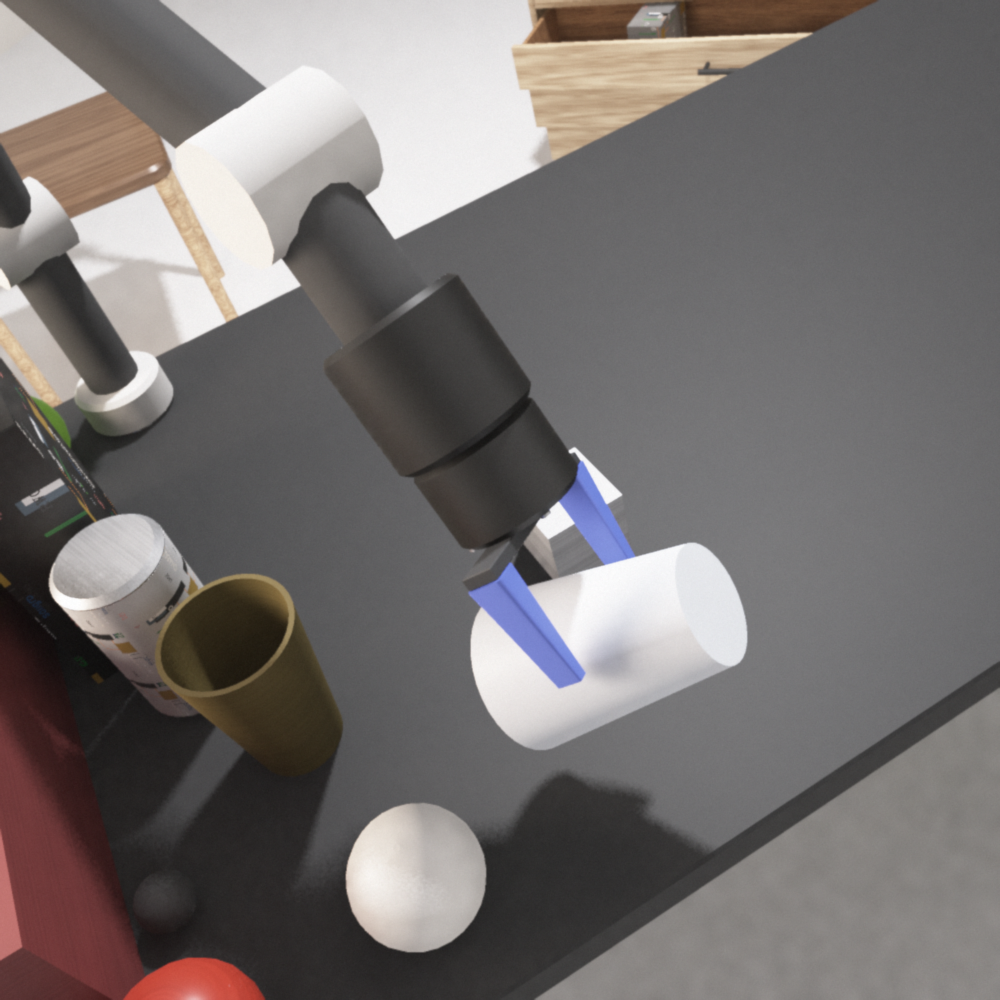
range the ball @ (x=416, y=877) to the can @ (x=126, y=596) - 0.21m
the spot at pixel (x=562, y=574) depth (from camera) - 0.60m
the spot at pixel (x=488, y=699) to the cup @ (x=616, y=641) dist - 0.07m
